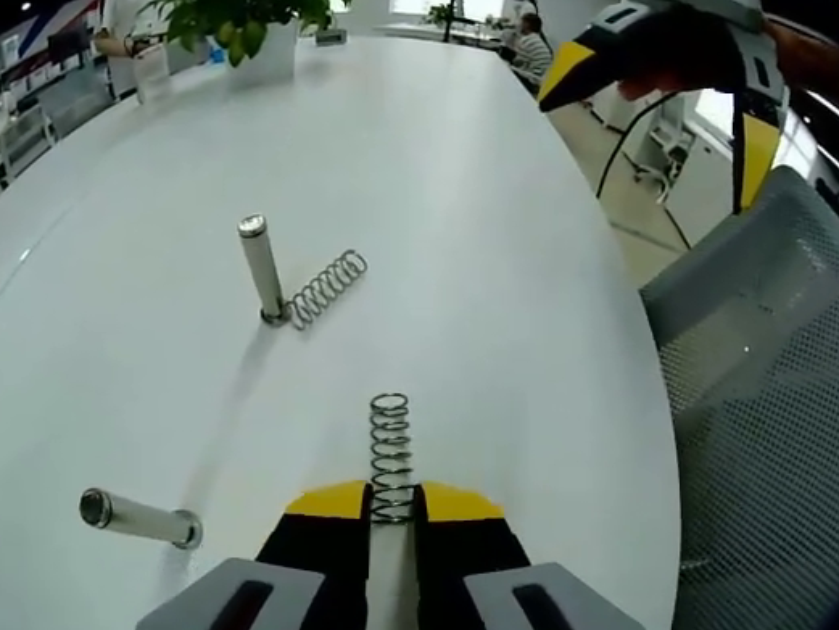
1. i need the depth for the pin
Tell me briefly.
Depth: 5.3 inches.
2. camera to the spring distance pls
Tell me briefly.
About 5.1 inches from the camera.
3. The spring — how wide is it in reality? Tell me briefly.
It measures about 0.7 inches.
